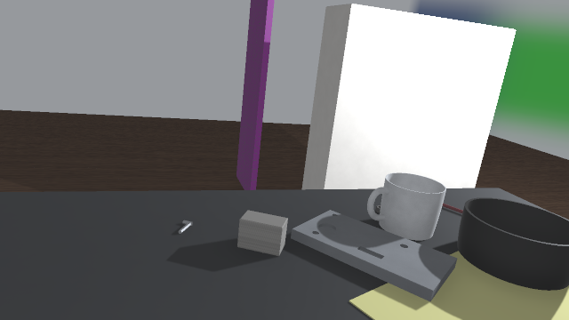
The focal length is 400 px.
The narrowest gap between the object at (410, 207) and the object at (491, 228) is 1in.
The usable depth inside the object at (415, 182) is 3in.
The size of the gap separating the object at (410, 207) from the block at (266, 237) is 6in.
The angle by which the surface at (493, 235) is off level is 90°.
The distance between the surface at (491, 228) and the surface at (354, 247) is 7in.
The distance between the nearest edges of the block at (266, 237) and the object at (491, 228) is 10in.
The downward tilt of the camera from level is 16°.
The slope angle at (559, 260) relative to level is 89°.
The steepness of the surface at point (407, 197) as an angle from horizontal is 89°.
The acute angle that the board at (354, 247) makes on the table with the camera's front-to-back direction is 55°.
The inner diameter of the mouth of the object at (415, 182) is 4in.
